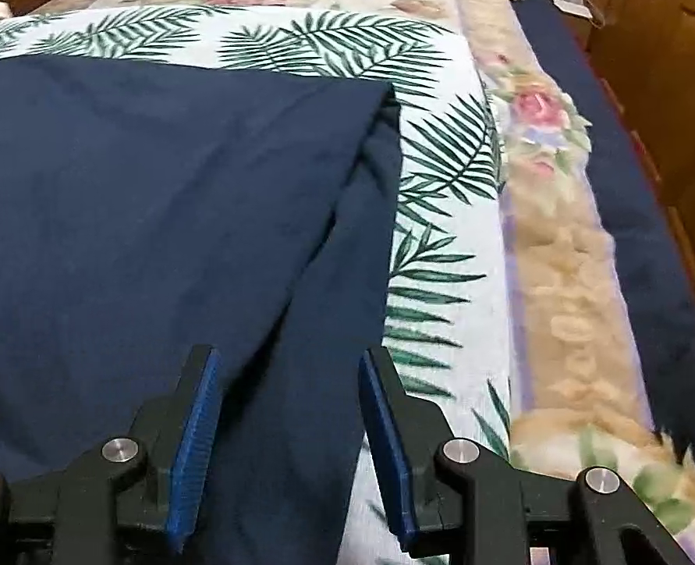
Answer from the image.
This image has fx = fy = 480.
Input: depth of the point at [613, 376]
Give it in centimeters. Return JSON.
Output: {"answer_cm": 49.2}
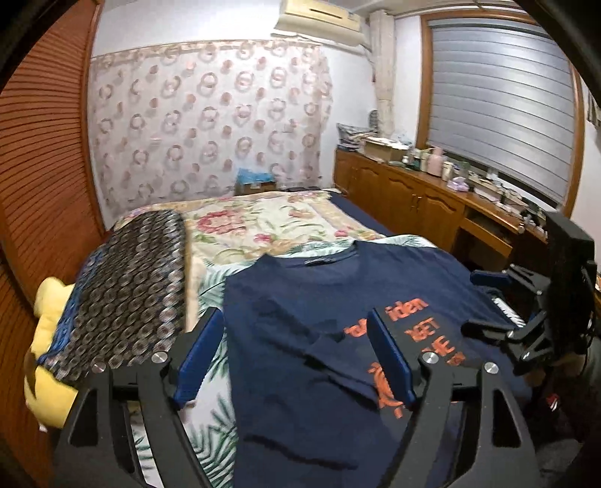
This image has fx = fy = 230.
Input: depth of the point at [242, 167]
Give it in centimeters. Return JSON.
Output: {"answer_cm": 198.2}
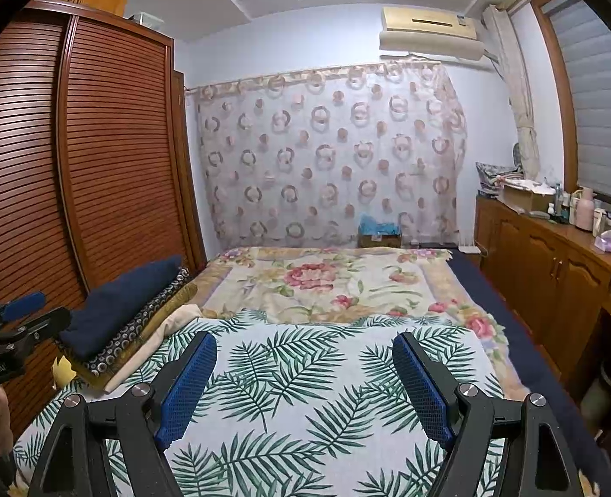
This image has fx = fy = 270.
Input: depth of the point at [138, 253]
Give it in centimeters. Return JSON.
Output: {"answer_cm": 101.9}
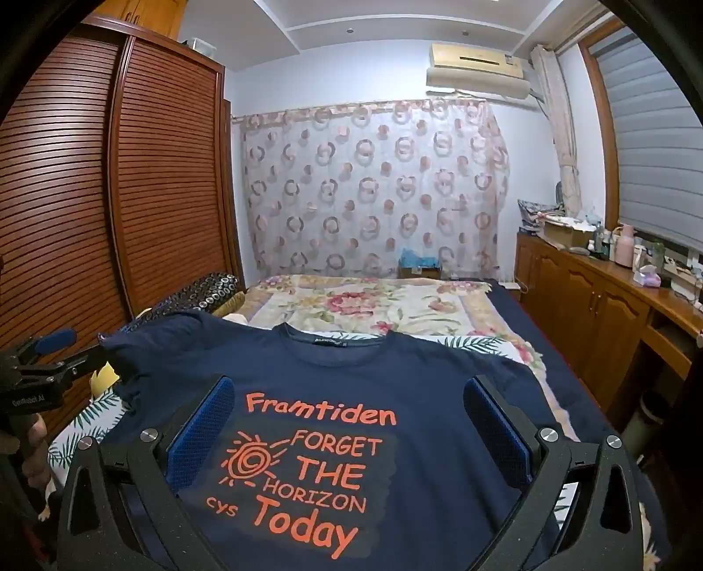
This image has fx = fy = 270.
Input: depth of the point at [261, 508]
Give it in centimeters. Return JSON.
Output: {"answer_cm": 18.4}
